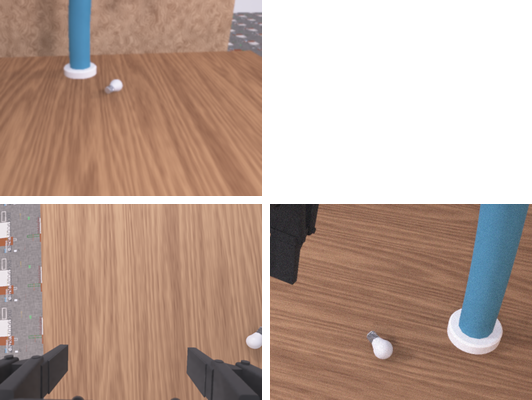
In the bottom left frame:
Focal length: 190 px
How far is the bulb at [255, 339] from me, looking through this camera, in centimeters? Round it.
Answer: 41
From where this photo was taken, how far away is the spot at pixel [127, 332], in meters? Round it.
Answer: 0.47
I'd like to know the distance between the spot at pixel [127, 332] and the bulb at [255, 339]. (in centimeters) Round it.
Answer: 28
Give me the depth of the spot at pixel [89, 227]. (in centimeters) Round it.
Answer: 50
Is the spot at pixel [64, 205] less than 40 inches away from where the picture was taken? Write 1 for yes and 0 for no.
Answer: 1
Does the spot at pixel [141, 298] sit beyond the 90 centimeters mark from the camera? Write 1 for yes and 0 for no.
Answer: 0
